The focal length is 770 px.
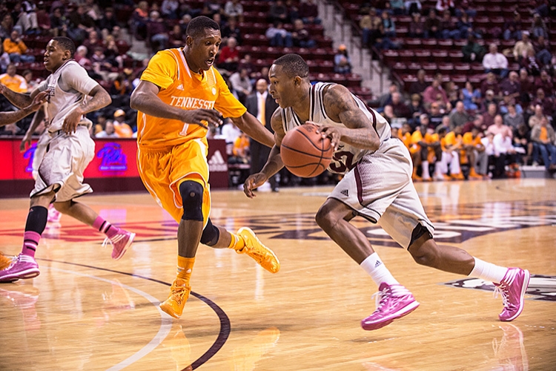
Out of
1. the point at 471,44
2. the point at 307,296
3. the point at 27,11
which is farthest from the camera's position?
the point at 471,44

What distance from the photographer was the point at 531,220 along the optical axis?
9125 millimetres

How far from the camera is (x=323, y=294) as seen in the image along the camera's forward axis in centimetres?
481

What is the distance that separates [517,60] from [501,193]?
11.1 m

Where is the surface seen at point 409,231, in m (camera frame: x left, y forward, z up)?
(-0.68, 4.02, -0.24)

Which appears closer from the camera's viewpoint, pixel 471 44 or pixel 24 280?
pixel 24 280

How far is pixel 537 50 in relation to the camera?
24297 mm

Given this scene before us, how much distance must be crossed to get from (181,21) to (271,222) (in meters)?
11.5

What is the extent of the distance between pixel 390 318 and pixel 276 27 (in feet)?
61.0

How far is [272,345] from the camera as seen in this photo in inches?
140

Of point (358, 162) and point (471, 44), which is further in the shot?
point (471, 44)

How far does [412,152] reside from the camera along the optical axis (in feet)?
60.2

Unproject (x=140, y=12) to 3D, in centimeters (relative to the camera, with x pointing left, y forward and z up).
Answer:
(343, 1927, 430)

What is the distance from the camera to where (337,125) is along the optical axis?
4.03 m

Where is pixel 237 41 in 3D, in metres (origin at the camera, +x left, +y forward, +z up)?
(1.07, 20.39, 3.80)

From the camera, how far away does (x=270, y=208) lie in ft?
35.7

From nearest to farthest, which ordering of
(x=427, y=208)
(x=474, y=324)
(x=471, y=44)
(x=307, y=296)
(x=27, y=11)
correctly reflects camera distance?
(x=474, y=324), (x=307, y=296), (x=427, y=208), (x=27, y=11), (x=471, y=44)

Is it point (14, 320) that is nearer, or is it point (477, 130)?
point (14, 320)

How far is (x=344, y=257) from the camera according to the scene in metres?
6.41

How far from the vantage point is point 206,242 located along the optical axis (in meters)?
4.93

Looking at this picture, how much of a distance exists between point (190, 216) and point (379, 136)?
3.69ft

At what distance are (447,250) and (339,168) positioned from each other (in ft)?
2.36

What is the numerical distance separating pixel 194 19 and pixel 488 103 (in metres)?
18.0
